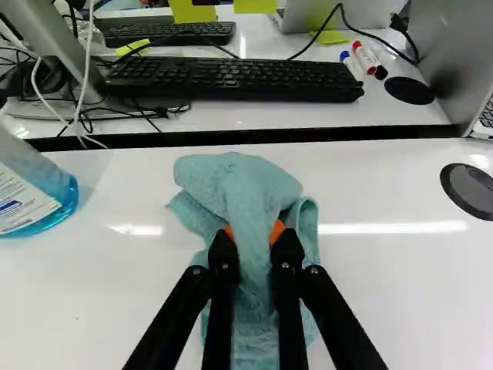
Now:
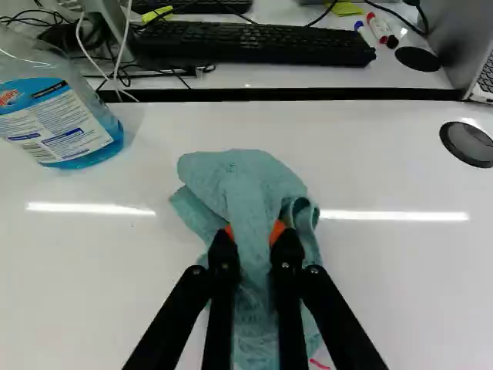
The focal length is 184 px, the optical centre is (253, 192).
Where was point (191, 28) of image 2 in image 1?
[165, 65]
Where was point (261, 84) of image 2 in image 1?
[241, 125]
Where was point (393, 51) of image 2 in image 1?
[382, 82]
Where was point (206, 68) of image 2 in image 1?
[178, 109]
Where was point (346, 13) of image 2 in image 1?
[331, 42]
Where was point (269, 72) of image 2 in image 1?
[249, 110]
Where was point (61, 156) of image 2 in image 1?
[1, 230]
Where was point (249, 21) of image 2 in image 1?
[230, 55]
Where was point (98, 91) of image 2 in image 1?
[58, 138]
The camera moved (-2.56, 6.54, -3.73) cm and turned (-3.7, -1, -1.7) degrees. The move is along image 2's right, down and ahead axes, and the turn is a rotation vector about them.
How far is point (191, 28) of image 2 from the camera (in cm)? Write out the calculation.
In image 1: (165, 65)
Lens distortion: small
Corrected for the turn = (165, 65) rotated by (3.7, 1, 1.7) degrees = (169, 45)
Shift in x = 169 - 191 = -22 px
Pixels from centre = 169 - 253 = -84 px
Depth = (focal length * move right - pixels from centre * move ahead) / shift = (184 * (-2.56) - (-84) * (-3.73)) / (-22) = (-471.04 - 313.32) / (-22) = -784.36 / (-22) = 35.7 cm
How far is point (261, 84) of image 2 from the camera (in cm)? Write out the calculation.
In image 1: (241, 125)
Lens distortion: small
Corrected for the turn = (241, 125) rotated by (3.7, 1, 1.7) degrees = (246, 111)
Shift in y = 111 - 84 = 27 px
Pixels from centre = 111 - 192 = -81 px
Depth = (focal length * move down - pixels from centre * move ahead) / shift = (184 * 6.54 - (-81) * (-3.73)) / 27 = (1203.36 - 302.13) / 27 = 901.23 / 27 = 33.4 cm
